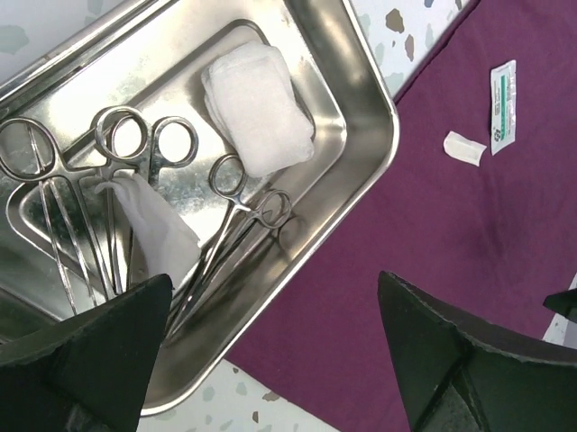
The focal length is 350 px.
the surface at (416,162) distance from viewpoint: 0.328 m
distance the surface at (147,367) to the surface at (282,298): 0.154 m
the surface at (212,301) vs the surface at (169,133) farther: The surface at (212,301)
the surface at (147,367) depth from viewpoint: 0.121 m
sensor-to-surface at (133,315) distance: 0.111 m
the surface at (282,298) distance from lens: 0.269 m
